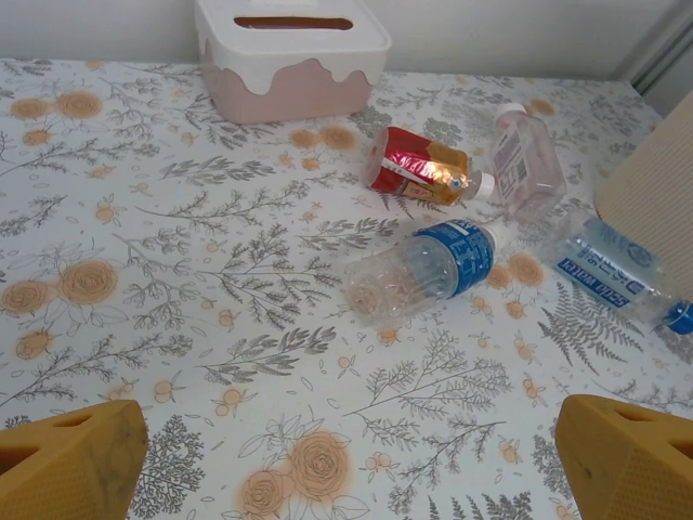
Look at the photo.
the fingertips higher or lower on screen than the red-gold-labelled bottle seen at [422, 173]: Lower.
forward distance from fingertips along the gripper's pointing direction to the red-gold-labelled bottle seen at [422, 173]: 35 cm.
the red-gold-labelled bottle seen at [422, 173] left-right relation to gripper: Right.
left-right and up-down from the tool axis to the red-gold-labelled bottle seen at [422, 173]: 7 cm right, 3 cm down.
